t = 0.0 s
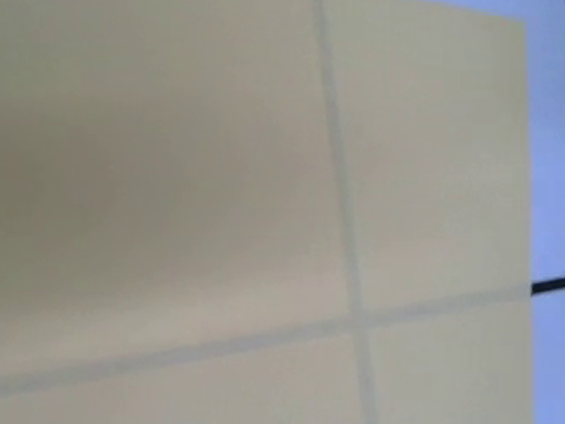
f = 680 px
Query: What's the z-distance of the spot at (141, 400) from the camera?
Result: 16.1 cm.
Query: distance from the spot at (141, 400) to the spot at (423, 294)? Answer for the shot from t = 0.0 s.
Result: 8.7 cm.
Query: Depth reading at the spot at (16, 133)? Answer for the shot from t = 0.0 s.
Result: 15.2 cm.
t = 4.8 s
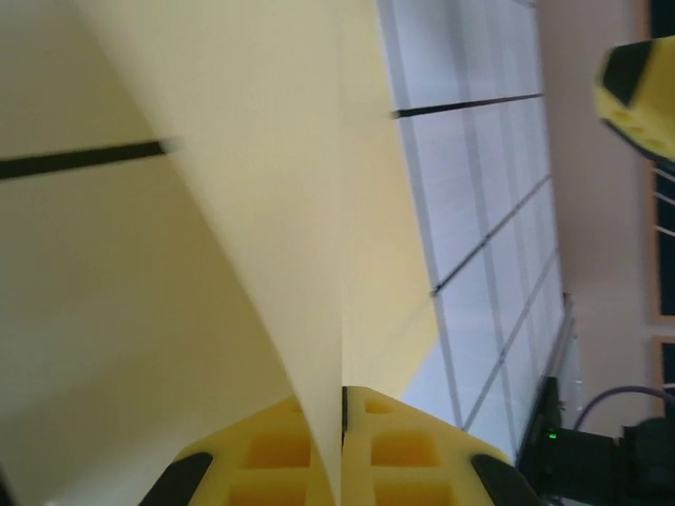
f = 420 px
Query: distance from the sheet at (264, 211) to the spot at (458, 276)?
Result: 17.2 cm.
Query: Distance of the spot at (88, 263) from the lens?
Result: 9.3 cm.
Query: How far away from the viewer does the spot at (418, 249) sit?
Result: 22.4 cm.
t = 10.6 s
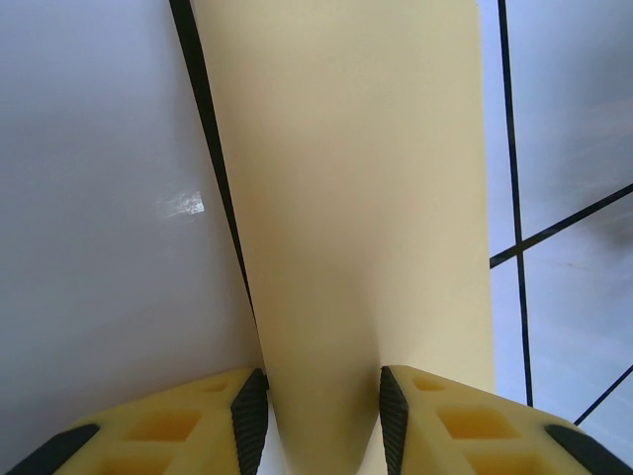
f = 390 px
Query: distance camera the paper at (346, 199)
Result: 9.6 cm.
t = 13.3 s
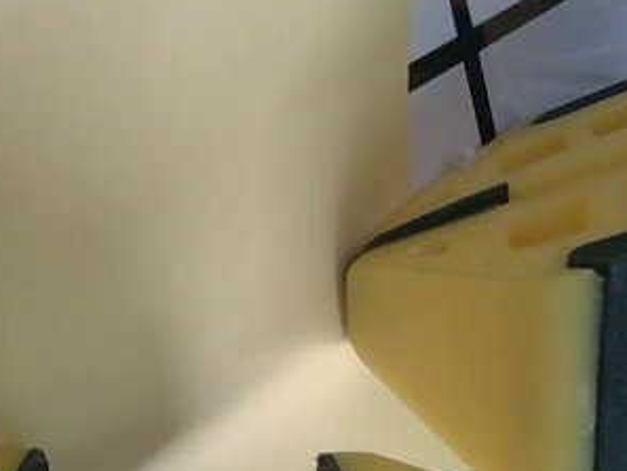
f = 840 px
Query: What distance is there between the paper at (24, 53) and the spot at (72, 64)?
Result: 0.6 cm.
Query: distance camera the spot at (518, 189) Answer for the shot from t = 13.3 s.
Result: 11.8 cm.
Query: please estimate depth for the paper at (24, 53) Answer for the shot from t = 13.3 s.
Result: 8.1 cm.
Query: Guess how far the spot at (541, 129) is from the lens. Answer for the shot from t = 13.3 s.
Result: 13.3 cm.
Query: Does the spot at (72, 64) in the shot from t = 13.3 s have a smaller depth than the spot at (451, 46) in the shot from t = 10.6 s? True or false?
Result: True.
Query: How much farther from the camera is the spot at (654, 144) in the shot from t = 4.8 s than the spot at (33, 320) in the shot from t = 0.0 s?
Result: 4.1 cm.
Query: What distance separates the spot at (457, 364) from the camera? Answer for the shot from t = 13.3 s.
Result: 10.6 cm.
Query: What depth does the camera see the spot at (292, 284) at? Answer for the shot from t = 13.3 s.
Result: 11.5 cm.
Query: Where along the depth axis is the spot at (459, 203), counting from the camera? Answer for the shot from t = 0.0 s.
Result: 20.9 cm.
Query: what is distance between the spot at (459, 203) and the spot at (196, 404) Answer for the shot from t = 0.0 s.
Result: 9.9 cm.
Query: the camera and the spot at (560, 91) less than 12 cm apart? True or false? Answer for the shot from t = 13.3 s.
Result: False.
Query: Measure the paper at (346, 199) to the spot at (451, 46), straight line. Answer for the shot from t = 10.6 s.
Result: 5.6 cm.
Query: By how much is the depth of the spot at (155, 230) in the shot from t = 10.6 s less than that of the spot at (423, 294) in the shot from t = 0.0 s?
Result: 12.3 cm.
